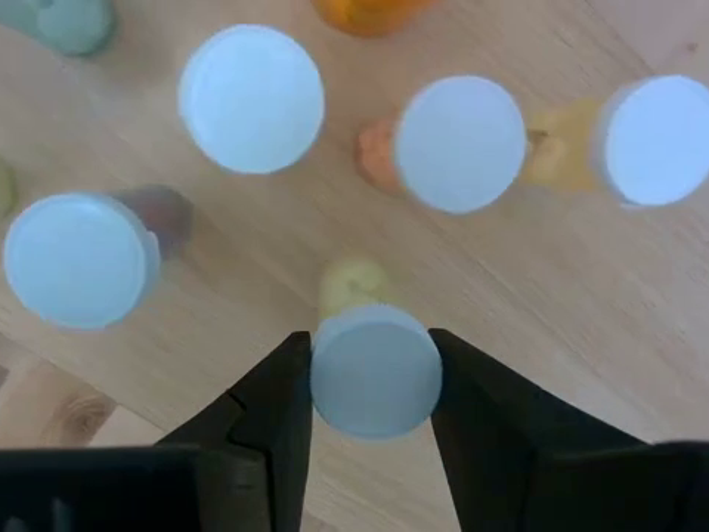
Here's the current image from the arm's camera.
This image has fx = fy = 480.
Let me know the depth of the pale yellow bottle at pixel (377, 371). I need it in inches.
3.5 in.

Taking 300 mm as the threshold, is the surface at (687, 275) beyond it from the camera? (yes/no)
No.

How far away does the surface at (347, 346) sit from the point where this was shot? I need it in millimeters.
89 mm.

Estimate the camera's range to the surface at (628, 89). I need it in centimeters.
9.9 cm.

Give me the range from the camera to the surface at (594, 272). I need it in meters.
0.174 m.

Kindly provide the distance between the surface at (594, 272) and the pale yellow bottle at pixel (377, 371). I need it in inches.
4.6 in.

